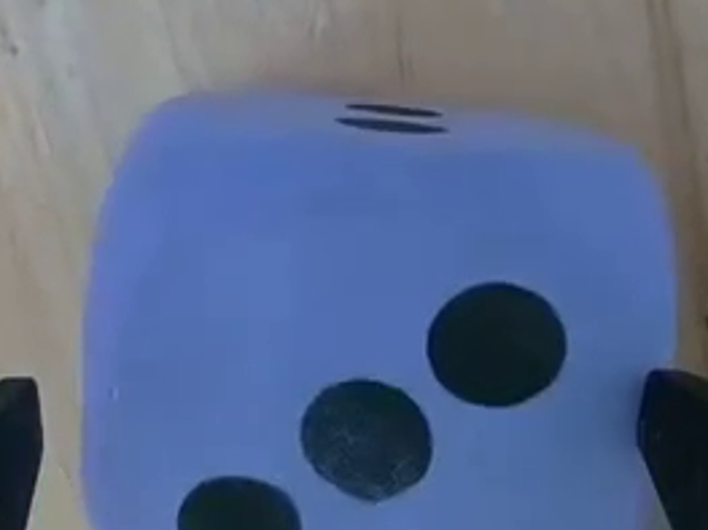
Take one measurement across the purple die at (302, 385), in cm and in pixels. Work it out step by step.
Real span ≈ 7.0 cm
Opposite edges: (87, 365), (634, 416)
Span in pixels = √((634 - 87)² + (416 - 365)²) = 549 px
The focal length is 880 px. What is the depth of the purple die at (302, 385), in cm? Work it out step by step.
Depth = focal length × real span / span in pixels = 880 × 7.0 / 549 = 11.2 cm
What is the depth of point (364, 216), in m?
0.10
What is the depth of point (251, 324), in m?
0.11
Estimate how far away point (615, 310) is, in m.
0.10
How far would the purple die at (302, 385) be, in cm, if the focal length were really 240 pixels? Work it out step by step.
Depth = focal length × real span / span in pixels = 240 × 7.0 / 549 = 3.1 cm
